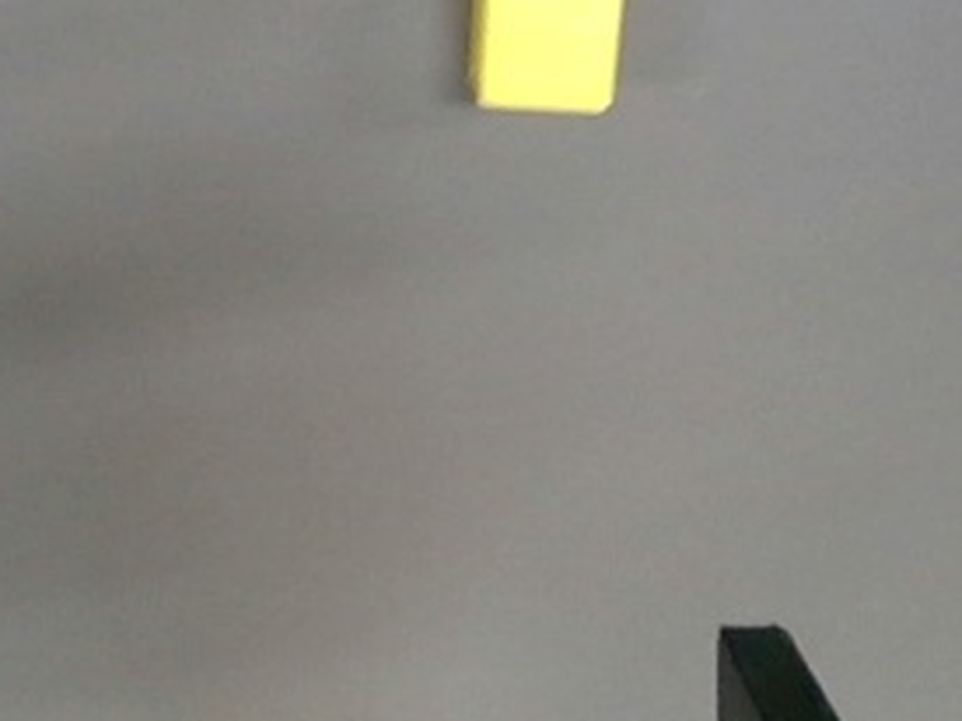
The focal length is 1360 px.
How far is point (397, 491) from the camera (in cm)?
60.9
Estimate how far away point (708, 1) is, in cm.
55.4
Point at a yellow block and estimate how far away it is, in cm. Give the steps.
Location: (547, 43)
Opposite edges: (468, 35), (625, 42)
Size in the image = sqrt((625 - 468)^2 + (42 - 35)^2) = 157 px
Real size ≈ 5.9 cm
Distance from the camera = focal length * real size / size in the image = 1360 * 5.9 / 157 = 51.1 cm
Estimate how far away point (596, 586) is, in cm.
62.6
